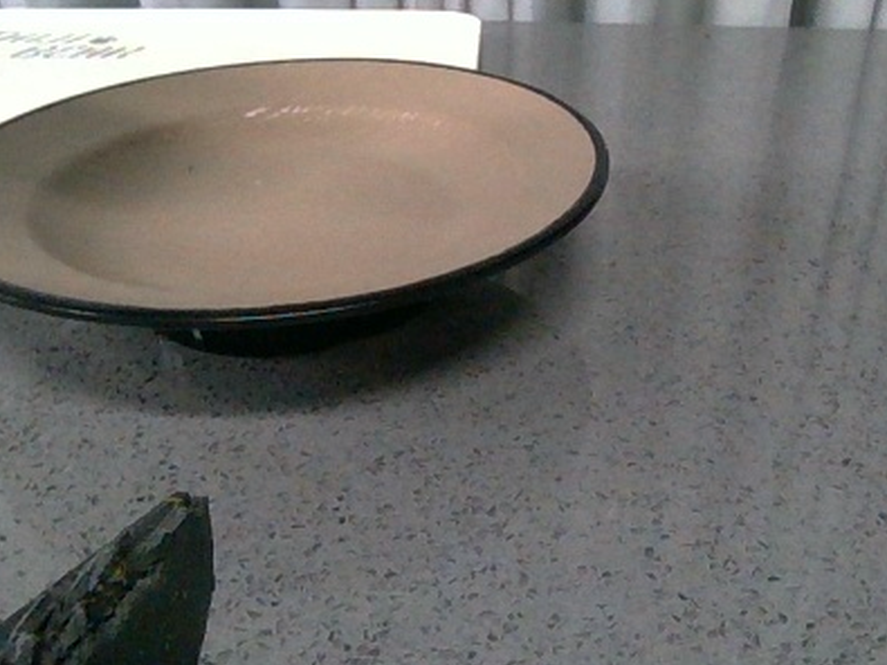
how far to the plate near (299, 192) from the fingertips
(Unit: cm) Round it. Tell me briefly. Answer: Roughly 28 centimetres.
